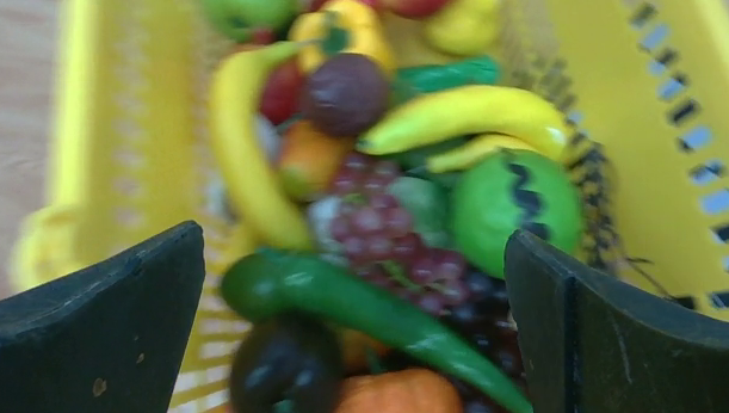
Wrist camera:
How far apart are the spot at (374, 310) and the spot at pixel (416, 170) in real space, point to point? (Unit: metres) 0.123 m.
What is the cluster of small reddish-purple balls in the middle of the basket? A bunch of grapes
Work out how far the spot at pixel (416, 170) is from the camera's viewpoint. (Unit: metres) 0.378 m.
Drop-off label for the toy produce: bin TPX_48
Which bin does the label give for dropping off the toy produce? Bin TPX_48
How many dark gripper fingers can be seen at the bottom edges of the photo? Two
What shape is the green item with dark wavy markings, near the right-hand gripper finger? It is round, like a ball.
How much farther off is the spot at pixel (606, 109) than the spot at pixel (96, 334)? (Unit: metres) 0.232 m.
